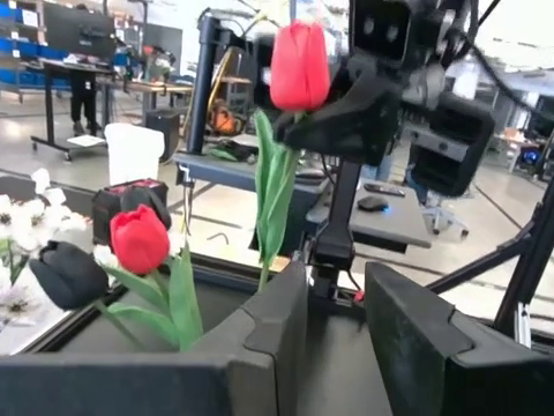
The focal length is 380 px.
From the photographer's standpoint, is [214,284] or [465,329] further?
[214,284]

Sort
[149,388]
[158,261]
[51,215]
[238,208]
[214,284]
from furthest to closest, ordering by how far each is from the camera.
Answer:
[238,208] > [214,284] > [51,215] > [158,261] > [149,388]

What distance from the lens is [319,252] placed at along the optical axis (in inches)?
27.71

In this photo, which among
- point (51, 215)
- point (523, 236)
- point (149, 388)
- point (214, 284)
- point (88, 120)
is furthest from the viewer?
point (88, 120)

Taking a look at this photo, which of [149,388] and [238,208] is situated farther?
[238,208]

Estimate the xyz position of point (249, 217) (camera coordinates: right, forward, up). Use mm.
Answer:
(-236, 3387, -89)

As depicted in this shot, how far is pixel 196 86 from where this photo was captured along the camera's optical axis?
1130mm

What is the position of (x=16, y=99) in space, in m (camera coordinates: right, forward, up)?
(-3.844, 5.792, 1.598)

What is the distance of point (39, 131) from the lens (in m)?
4.95

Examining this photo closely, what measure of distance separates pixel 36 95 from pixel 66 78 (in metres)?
1.95

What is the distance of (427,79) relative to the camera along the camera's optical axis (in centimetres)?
26.1

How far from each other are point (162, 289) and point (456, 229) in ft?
13.27

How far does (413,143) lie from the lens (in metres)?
0.25

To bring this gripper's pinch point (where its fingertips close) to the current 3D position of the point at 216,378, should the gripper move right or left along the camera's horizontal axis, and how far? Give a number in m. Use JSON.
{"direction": "left", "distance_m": 0.024}

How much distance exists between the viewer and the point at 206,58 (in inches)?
43.21

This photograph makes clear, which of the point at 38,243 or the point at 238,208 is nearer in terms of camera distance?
the point at 38,243

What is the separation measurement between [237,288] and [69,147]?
4245mm

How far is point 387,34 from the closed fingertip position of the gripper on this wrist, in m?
0.21

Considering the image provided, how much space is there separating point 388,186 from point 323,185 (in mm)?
518

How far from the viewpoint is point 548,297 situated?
2.73 meters

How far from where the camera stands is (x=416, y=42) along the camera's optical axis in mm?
242

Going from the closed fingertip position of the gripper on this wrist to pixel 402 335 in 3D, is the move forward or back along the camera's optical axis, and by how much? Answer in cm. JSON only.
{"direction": "back", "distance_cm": 3.3}

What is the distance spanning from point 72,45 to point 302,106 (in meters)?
4.71

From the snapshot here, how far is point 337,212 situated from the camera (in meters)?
0.69

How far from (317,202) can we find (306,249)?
0.36m

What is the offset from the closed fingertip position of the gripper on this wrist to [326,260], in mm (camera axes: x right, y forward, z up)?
(77, 602, -80)

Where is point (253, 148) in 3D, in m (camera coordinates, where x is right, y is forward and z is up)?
(-0.077, 1.274, 0.200)
